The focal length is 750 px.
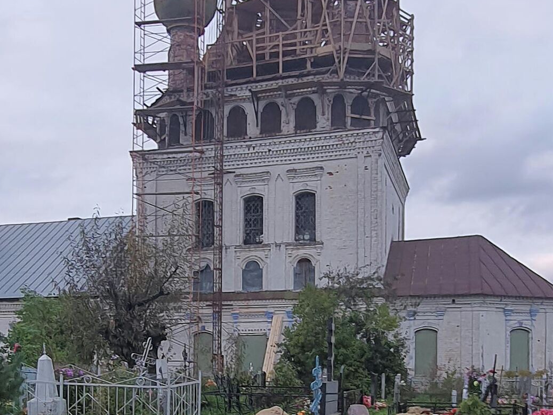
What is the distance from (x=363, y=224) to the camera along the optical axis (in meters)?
25.0

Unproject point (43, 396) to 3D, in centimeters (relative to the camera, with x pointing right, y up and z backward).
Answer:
(-405, -328, -1272)

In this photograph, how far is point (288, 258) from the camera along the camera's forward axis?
2573 cm

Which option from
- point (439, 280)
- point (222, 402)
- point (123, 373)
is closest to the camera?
point (123, 373)

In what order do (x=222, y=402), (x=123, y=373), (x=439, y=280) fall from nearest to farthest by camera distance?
(x=123, y=373) < (x=222, y=402) < (x=439, y=280)

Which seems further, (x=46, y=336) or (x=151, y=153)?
(x=151, y=153)

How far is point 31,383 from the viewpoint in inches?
515

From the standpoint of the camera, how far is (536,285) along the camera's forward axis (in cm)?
2503

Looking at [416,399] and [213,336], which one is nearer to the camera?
[416,399]

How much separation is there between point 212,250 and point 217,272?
2.74ft

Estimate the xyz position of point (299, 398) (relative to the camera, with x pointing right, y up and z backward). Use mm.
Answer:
(523, -4286, -16843)

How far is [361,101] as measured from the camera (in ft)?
87.1

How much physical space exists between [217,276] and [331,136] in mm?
6152

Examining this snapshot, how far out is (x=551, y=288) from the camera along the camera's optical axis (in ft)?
82.5

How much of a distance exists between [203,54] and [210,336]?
10803mm

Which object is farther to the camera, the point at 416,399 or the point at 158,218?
the point at 158,218

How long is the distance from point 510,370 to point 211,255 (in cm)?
1036

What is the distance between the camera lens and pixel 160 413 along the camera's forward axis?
13.5 m

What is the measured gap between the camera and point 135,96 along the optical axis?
91.6ft

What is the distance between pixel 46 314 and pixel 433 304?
12243 millimetres

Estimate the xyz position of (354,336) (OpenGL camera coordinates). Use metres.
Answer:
(2.01, -3.35, -19.63)

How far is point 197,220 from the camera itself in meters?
26.4

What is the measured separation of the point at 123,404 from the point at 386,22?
19156 millimetres
